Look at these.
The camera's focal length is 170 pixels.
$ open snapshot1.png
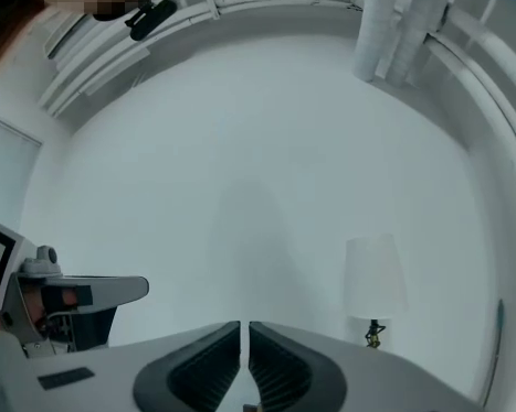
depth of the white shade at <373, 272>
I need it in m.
0.292

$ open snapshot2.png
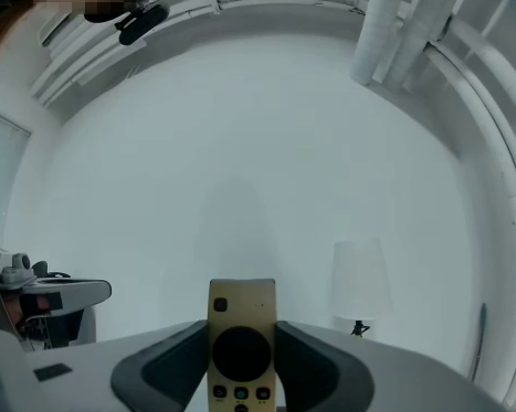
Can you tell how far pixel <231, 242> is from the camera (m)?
0.530

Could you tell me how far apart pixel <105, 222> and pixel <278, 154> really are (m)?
0.831

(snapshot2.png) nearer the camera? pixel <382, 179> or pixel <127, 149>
pixel <382, 179>

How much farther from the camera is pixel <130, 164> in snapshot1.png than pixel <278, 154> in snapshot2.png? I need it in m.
0.135

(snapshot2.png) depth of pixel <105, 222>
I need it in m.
0.610

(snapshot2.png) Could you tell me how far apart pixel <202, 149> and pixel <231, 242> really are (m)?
0.406

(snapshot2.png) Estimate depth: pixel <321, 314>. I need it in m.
0.432

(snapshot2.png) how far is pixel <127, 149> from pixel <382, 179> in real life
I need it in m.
1.171

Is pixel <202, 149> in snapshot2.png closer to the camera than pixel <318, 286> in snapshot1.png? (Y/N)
N

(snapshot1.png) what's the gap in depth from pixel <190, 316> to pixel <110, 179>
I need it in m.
0.294

